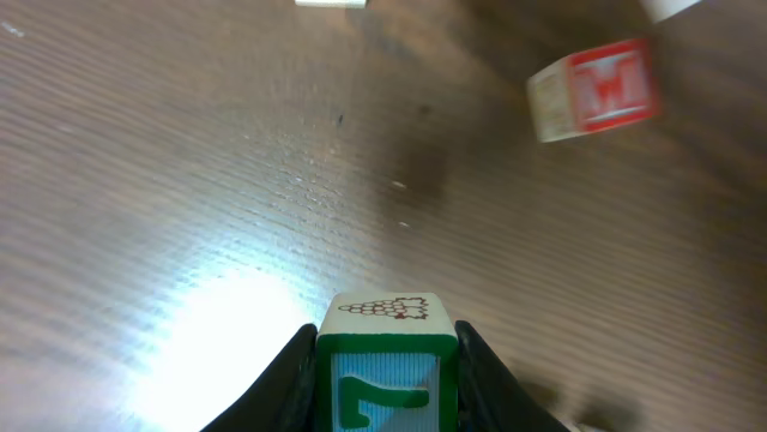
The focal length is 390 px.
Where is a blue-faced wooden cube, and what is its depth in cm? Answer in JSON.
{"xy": [387, 341], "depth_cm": 7.7}
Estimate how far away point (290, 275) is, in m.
0.175
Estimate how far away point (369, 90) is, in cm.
17.1
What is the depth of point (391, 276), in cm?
17.8
